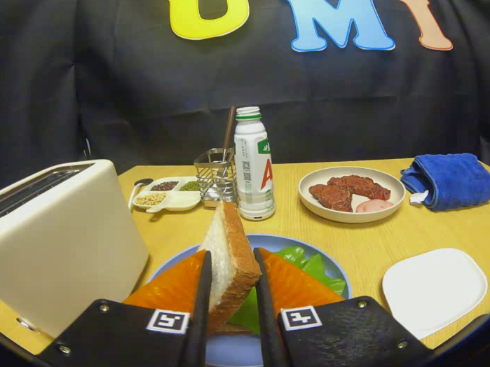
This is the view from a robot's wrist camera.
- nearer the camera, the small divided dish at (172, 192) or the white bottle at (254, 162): The white bottle
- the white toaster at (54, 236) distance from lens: 136 mm
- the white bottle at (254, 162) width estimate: 60 mm
